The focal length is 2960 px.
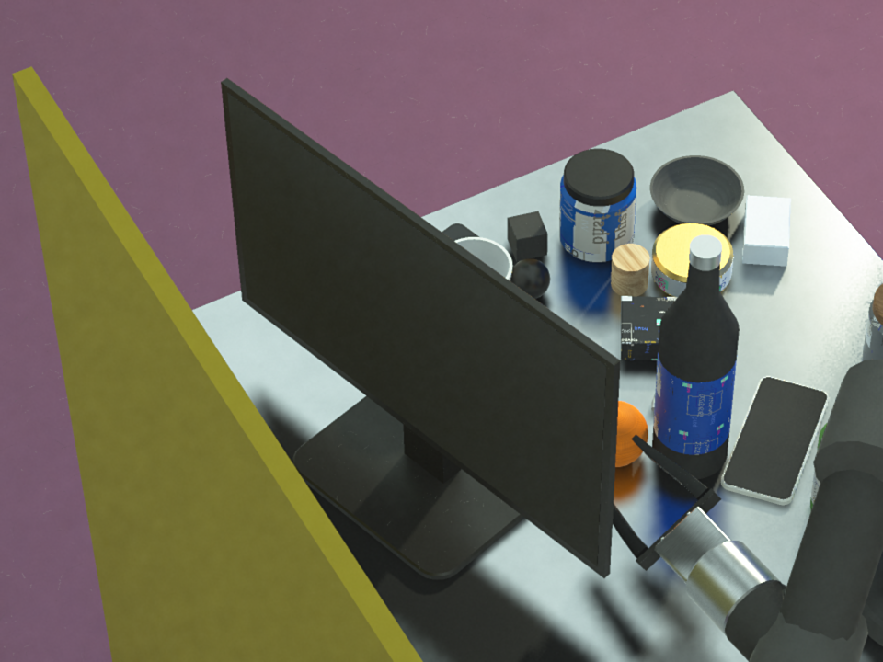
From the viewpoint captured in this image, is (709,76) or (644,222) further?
(709,76)

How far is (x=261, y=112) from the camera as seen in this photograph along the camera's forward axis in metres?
2.75

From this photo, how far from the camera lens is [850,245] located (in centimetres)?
314.9

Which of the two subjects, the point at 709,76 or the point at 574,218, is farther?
the point at 709,76

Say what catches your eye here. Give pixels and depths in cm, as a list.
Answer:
- block (766, 231): 312.2 cm
- phone (774, 440): 296.5 cm

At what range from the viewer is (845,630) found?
264.4 centimetres

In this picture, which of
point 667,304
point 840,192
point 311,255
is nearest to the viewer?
point 311,255

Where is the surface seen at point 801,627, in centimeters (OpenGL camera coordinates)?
(32.1, -26.4, -263.9)

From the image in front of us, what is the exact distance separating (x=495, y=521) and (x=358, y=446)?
16.7cm

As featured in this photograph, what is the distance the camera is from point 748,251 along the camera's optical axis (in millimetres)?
3117

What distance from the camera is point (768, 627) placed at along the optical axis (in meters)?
2.66

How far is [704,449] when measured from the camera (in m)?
2.91

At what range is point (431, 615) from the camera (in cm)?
284.0

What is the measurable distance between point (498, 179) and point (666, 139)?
0.96m

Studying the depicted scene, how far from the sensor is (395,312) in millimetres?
2781

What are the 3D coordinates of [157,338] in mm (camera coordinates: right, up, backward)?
(-252, -7, -2633)

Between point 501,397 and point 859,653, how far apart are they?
39.8 cm

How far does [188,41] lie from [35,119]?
166.6 centimetres
